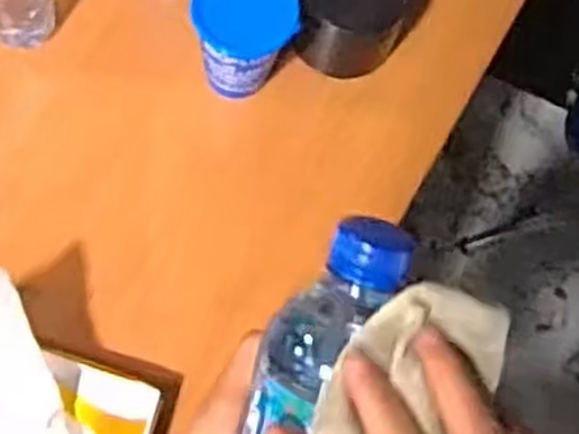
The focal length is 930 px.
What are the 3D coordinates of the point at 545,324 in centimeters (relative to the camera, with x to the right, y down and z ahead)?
(45.7, 19.3, 172.6)

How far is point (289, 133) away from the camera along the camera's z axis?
0.874m

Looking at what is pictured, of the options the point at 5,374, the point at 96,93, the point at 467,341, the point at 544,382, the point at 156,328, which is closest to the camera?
the point at 467,341

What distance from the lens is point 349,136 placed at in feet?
2.900

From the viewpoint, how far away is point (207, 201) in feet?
2.750

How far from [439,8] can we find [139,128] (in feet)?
1.082

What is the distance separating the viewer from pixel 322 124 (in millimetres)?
884

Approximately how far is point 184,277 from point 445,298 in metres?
0.469

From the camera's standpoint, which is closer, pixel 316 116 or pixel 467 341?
pixel 467 341

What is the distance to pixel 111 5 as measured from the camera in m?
0.904

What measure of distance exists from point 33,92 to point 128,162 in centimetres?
11.9

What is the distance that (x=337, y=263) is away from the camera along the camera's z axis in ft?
1.218

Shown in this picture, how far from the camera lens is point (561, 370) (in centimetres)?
172.0

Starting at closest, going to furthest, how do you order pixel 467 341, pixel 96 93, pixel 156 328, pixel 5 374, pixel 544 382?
1. pixel 467 341
2. pixel 5 374
3. pixel 156 328
4. pixel 96 93
5. pixel 544 382

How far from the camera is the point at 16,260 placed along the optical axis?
801mm

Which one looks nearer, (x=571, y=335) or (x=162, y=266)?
(x=162, y=266)

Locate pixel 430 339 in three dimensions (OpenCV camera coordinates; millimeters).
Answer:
(52, 45, 351)

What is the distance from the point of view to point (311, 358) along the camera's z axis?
1.236ft

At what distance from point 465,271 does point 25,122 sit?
1.041 metres

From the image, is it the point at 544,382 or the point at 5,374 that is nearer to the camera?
the point at 5,374

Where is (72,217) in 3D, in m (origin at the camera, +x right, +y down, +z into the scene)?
(-0.197, 0.001, 0.827)

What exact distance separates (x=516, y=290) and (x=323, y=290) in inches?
54.68

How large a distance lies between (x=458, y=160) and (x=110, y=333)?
114.2 centimetres
